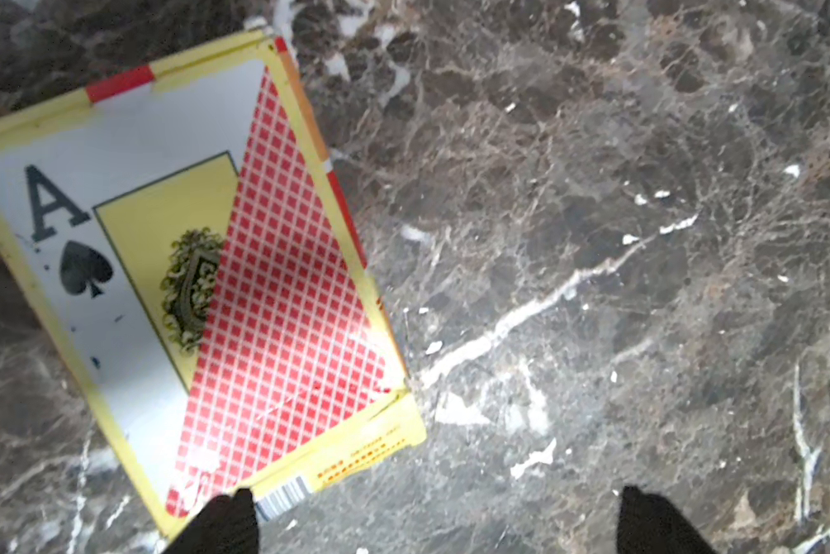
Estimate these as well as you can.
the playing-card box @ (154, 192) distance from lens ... 11.8 cm.
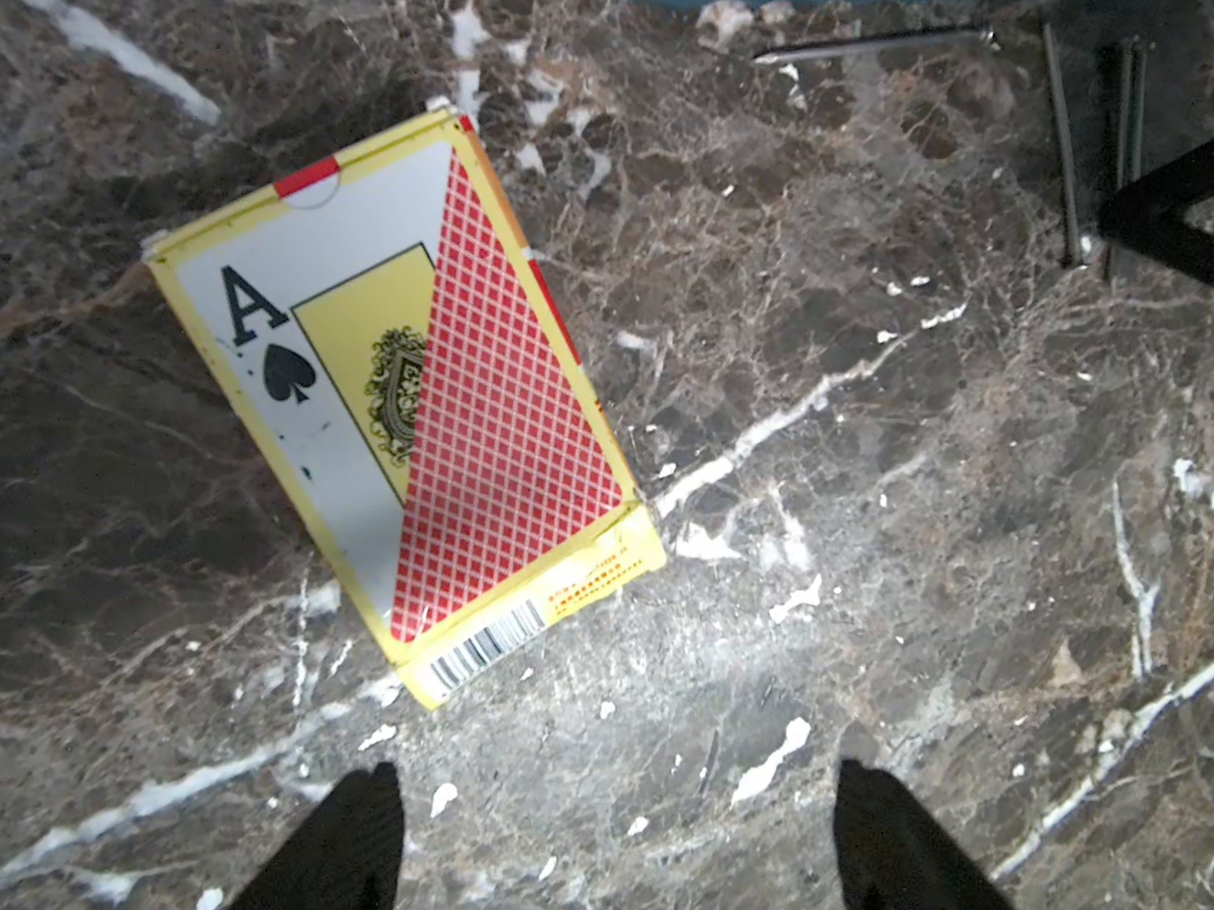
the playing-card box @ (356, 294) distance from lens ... 13.5 cm.
